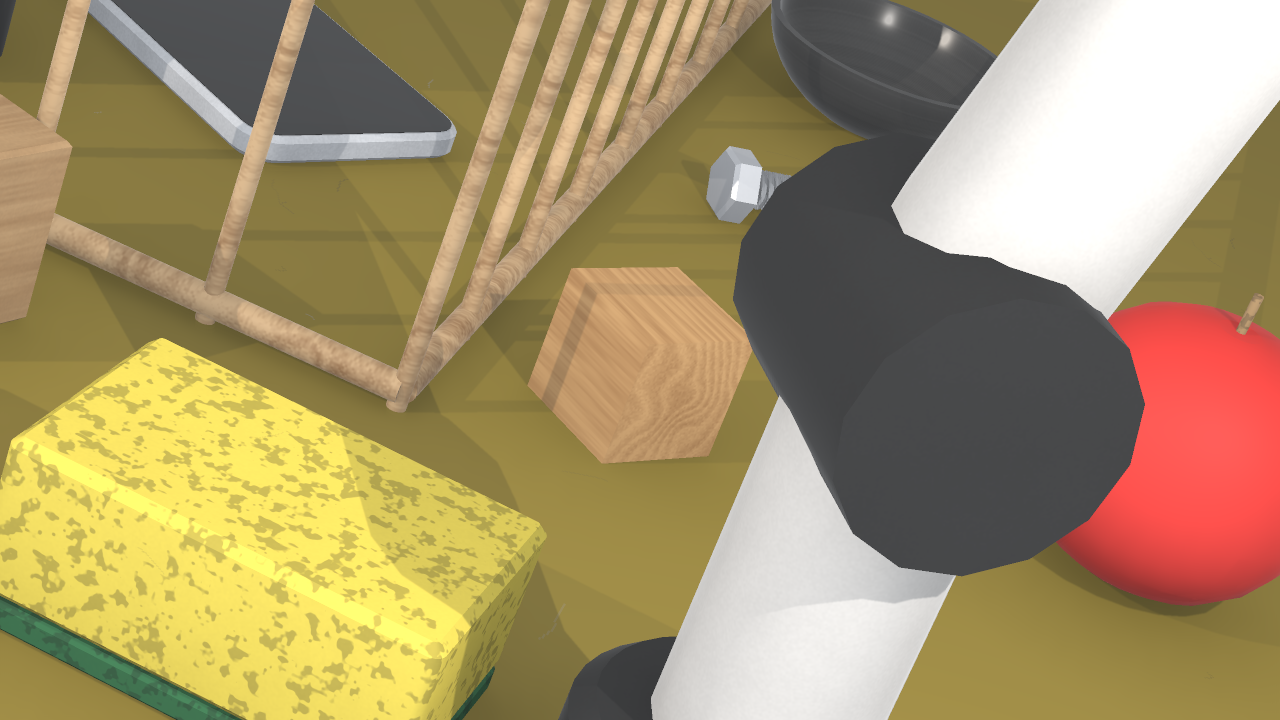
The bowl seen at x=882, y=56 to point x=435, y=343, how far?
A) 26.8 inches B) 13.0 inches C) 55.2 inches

B

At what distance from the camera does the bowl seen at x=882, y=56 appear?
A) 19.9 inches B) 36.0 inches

B

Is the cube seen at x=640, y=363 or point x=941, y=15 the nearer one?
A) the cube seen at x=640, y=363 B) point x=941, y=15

A

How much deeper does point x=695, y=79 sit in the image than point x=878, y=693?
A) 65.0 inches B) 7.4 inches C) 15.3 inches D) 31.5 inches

C

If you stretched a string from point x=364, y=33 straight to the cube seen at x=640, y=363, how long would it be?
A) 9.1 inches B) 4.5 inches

A

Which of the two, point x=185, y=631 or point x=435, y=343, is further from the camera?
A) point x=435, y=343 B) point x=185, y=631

A

